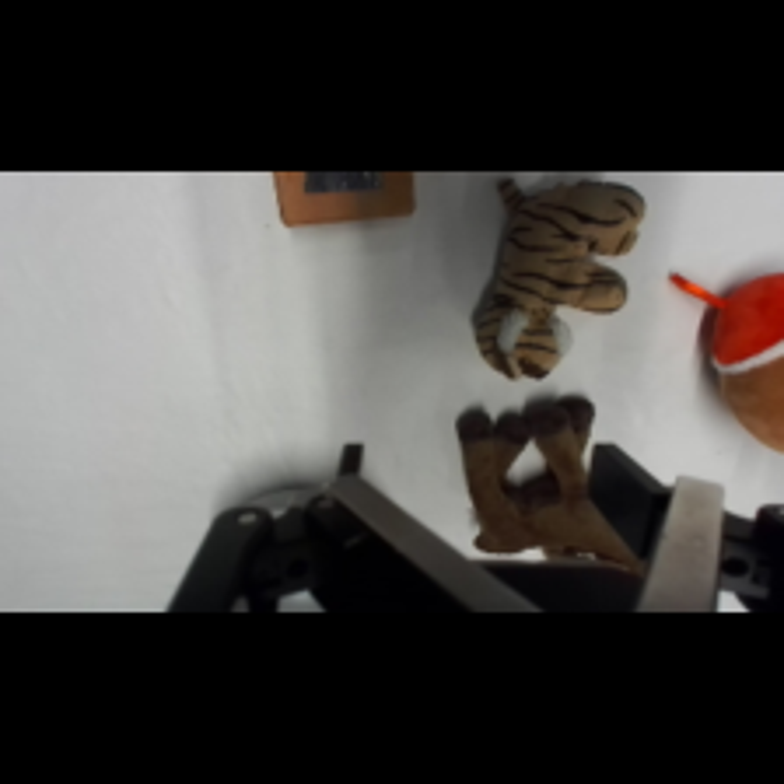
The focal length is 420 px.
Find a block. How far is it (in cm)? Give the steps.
Position in the image: (344, 194)
Endpoints: (278, 199), (414, 199)
Size in the image = 414 − 278 = 136 px
Physical size ≈ 9.0 cm
Depth = focal length × physical size / size in the image = 420 × 9.0 / 136 = 27.8 cm
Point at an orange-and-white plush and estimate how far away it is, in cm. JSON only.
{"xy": [754, 341], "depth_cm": 30.0}
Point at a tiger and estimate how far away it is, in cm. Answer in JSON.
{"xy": [551, 264], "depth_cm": 27.6}
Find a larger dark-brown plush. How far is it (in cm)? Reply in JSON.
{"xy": [526, 481], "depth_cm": 39.1}
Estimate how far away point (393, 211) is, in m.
0.28
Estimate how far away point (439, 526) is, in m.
0.42
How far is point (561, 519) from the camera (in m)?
0.36
